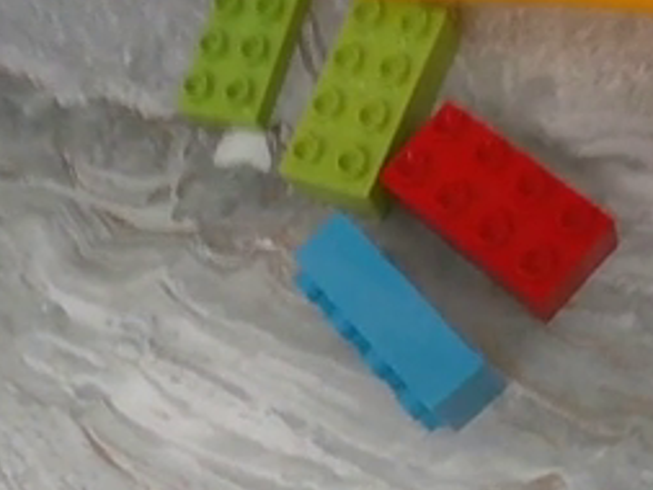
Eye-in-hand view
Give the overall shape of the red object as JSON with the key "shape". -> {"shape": "rectangular block"}
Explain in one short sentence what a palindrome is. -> A palindrome is a word or phrase that reads the same forwards and backwards.
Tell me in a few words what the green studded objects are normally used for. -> Building things in play
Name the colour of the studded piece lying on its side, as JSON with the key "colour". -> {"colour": "blue"}
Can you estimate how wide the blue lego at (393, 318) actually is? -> About 2.4 centimeters.
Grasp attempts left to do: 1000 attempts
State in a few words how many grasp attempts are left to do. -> 1000 attempts
